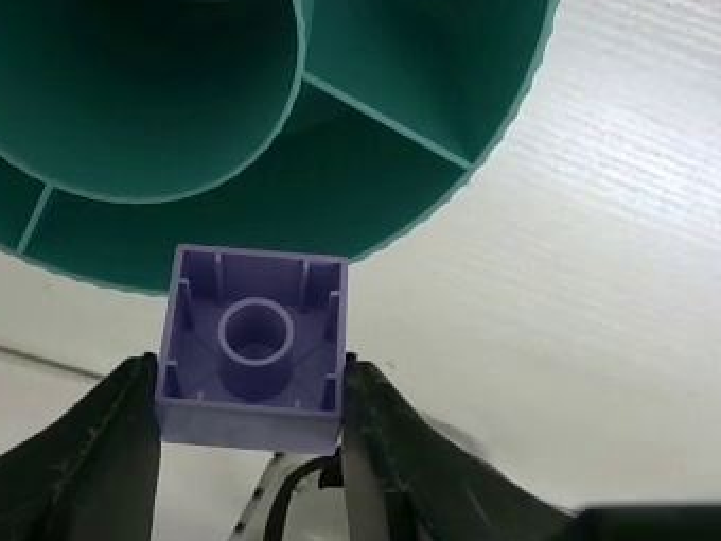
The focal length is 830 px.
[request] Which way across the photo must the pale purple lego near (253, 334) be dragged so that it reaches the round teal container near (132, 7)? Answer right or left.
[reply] left
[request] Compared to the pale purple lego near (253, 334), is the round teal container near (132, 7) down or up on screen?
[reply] up
